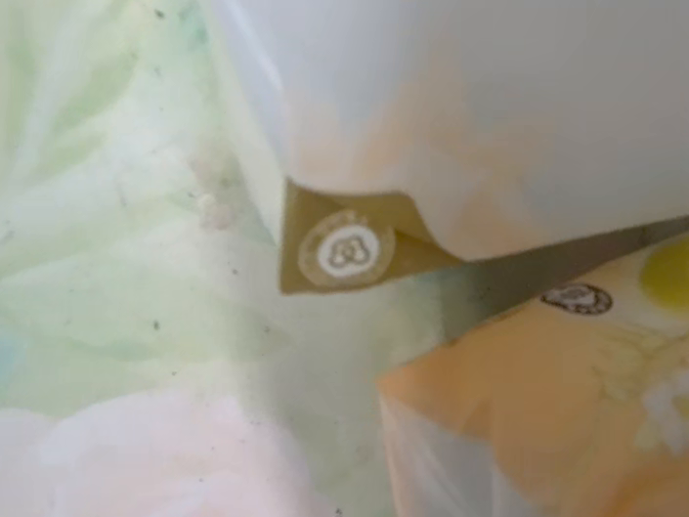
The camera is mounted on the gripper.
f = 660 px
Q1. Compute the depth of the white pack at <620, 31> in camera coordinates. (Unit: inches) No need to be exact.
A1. 3

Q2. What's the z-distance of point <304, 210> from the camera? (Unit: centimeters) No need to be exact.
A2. 8

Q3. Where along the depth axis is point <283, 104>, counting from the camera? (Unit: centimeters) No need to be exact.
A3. 7

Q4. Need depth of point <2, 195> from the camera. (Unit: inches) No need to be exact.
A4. 5

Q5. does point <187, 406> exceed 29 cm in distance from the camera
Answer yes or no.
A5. No.

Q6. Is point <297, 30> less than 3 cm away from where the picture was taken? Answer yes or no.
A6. No.

